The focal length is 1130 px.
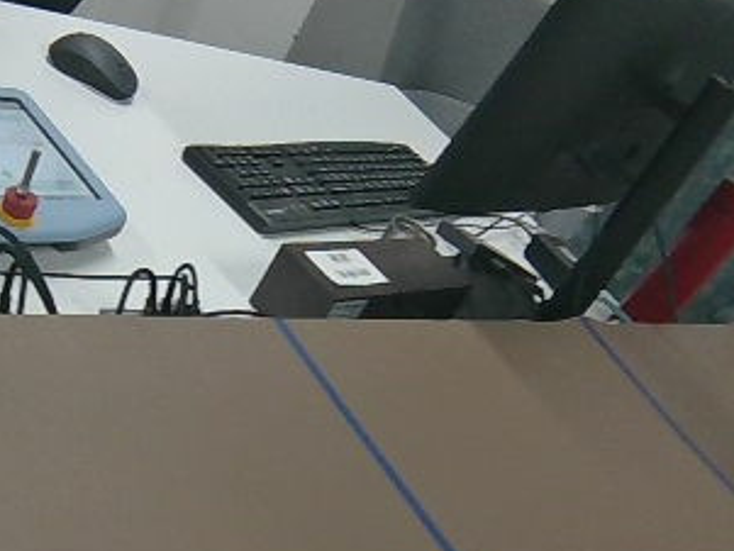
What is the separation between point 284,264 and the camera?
1037 mm

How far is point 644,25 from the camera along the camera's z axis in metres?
1.10

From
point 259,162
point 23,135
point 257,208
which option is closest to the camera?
point 23,135

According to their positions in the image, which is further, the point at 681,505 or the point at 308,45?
the point at 308,45

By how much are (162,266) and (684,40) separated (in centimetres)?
56.2

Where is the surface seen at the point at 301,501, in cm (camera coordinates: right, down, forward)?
(-3.9, 13.6, 67.8)

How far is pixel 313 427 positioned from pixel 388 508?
7.5cm

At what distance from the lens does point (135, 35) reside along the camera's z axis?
1.45m

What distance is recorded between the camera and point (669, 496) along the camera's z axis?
939 millimetres

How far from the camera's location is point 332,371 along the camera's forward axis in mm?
823

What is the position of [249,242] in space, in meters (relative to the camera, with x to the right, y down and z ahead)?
(-0.119, -0.034, 1.153)

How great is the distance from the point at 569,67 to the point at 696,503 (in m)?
0.40

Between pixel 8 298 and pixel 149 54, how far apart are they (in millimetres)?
703

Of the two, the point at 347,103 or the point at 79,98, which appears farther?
the point at 347,103

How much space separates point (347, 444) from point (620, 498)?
25.6cm

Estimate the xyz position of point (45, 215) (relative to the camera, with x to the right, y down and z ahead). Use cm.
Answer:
(-26.7, -5.1, 92.8)

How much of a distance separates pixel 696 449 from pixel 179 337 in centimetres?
52.1

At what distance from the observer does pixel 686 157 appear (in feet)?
3.90

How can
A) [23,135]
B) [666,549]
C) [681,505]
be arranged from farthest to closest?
[23,135]
[681,505]
[666,549]

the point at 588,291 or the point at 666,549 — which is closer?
the point at 666,549

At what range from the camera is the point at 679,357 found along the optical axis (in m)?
1.20

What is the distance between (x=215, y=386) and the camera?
2.392ft

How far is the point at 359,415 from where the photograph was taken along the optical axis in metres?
0.79
